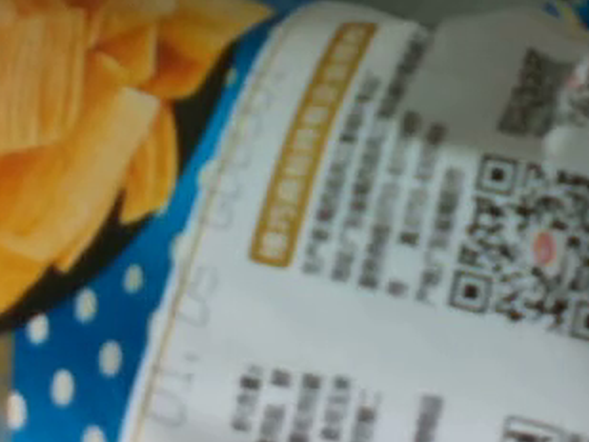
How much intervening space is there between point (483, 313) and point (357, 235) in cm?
1.8

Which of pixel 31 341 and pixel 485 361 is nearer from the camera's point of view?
pixel 485 361

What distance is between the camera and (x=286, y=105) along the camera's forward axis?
14.5cm

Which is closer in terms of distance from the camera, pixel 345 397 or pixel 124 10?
pixel 345 397

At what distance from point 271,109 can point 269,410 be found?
38 mm

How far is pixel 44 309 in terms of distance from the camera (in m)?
0.148

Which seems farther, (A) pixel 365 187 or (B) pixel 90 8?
(B) pixel 90 8

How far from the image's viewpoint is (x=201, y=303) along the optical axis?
138 mm

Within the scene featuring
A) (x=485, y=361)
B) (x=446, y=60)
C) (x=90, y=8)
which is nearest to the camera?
(x=485, y=361)

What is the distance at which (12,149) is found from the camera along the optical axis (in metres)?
0.158

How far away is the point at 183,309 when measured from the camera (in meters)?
0.138

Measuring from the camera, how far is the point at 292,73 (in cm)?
14.8

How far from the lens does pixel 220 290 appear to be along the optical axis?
0.138 metres

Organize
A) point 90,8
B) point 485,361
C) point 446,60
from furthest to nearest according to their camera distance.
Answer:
point 90,8, point 446,60, point 485,361

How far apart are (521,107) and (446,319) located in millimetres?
29

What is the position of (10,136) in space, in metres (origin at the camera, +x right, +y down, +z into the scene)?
(-0.039, -0.012, 0.159)

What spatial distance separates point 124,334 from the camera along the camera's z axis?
141mm

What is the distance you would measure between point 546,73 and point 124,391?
0.210ft

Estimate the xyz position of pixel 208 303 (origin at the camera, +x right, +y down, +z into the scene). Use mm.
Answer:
(-10, 10, 138)

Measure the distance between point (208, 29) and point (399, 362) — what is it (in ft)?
0.188

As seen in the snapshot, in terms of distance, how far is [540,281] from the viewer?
0.125 m

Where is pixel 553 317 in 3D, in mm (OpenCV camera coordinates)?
(28, 10, 123)

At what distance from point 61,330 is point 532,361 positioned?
0.059 m
